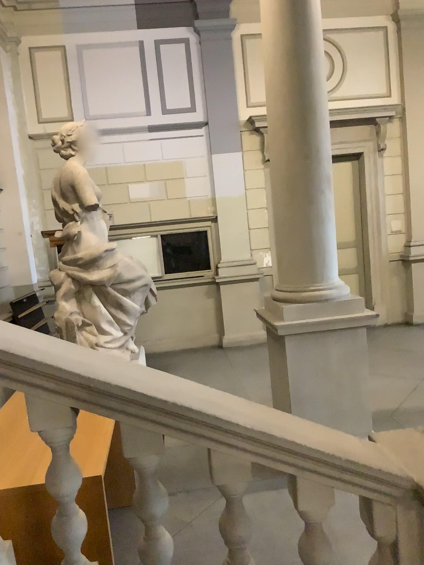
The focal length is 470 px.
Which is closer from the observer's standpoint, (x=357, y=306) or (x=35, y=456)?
(x=35, y=456)

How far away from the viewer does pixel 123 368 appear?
1519 millimetres

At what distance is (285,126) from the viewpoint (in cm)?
394

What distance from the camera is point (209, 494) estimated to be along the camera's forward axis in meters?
3.80

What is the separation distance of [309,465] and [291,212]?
2812mm

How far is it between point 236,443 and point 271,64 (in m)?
3.37

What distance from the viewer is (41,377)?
4.53 feet

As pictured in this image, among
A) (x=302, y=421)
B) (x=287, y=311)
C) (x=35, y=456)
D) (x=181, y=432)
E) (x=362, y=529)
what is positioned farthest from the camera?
(x=287, y=311)

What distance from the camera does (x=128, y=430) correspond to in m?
1.47

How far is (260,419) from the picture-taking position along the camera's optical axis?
4.95ft

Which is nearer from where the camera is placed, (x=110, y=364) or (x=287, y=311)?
(x=110, y=364)

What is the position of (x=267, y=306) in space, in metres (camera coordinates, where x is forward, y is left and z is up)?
(4.05, -0.47, -0.22)

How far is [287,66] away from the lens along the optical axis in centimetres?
388

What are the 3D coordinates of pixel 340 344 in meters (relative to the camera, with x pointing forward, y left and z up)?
(4.06, -1.10, -0.55)

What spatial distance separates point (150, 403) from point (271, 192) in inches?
116

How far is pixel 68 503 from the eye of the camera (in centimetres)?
149

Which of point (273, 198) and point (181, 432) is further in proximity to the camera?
point (273, 198)

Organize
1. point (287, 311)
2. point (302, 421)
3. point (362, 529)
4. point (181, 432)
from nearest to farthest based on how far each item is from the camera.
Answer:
point (181, 432) < point (302, 421) < point (362, 529) < point (287, 311)

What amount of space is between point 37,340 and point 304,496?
1.04m

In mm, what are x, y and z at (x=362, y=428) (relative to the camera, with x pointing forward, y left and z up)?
(4176, -1328, -1311)

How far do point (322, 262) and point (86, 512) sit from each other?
275 cm

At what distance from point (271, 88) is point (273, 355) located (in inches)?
88.4

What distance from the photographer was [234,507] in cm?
161
